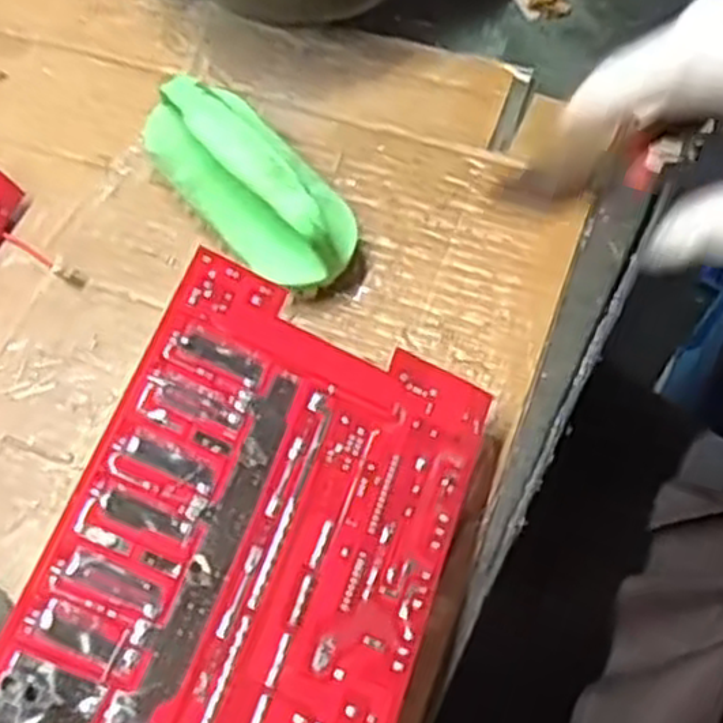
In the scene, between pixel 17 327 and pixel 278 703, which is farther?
pixel 17 327

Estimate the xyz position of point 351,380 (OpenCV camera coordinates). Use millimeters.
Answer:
(-4, 8, 354)

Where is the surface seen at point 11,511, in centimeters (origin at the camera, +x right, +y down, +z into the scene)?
(-14.5, 6.2, 38.1)

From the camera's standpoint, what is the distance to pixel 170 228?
1.469 ft

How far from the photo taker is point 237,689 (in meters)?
0.29

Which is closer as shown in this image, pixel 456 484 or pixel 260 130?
pixel 456 484

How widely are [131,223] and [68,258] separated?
0.110 feet

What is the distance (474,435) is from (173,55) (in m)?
0.27

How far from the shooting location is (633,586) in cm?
49.6

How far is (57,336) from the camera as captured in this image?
1.378ft

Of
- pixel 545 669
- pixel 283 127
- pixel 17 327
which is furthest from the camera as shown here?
pixel 545 669

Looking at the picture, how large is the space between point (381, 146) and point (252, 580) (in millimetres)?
242

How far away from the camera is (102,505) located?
0.30 metres

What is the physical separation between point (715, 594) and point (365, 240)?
0.26m

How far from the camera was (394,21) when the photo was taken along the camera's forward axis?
50.0cm

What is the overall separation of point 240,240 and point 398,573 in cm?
16.8

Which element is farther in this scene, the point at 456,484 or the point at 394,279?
the point at 394,279

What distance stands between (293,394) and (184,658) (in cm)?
10.2

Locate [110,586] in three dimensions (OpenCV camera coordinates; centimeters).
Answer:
(-8.0, 7.2, 29.3)

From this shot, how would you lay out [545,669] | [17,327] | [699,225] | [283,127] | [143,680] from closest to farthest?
[143,680] < [699,225] < [17,327] < [283,127] < [545,669]

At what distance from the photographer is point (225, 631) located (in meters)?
0.30

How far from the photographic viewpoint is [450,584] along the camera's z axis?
36.0 centimetres

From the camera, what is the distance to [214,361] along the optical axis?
33.6 cm
